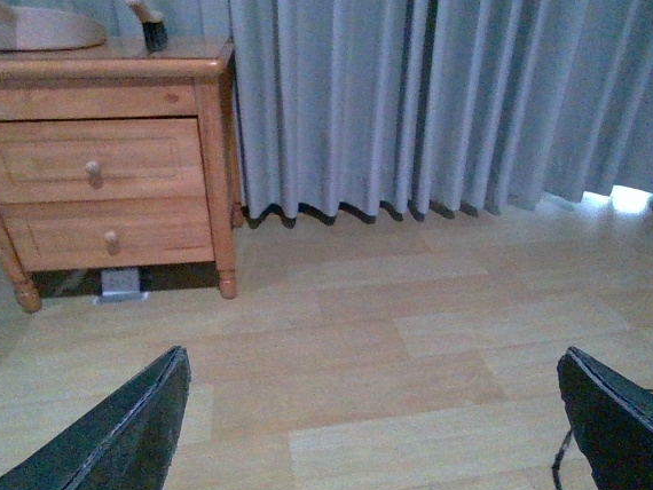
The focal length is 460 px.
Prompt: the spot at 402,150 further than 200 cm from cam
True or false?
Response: false

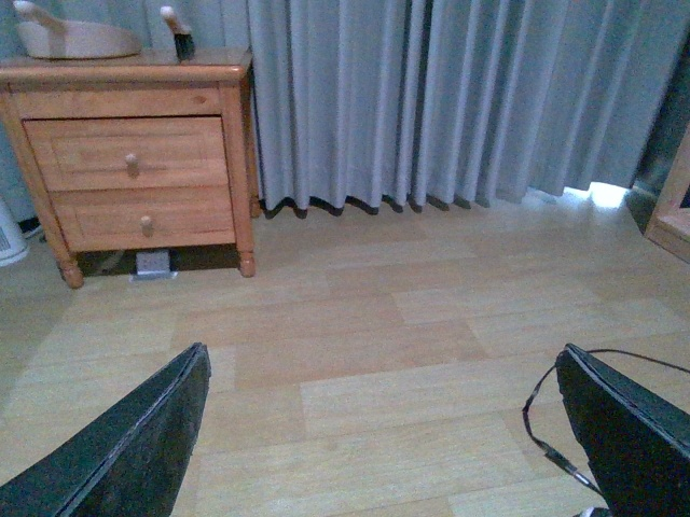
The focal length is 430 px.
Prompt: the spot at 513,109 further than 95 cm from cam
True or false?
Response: true

